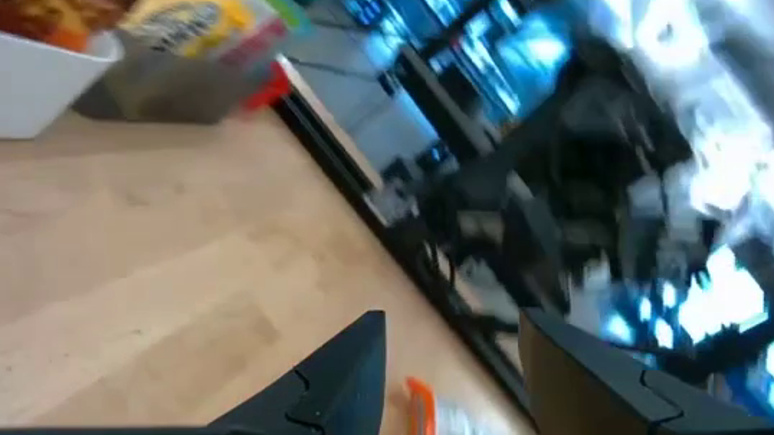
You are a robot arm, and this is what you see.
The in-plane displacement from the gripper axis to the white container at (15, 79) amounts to 22.1 cm left and 5.3 cm up.
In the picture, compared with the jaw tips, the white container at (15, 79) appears higher.
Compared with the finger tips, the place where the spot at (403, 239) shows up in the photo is higher.
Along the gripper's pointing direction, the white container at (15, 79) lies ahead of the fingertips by 16.6 cm.
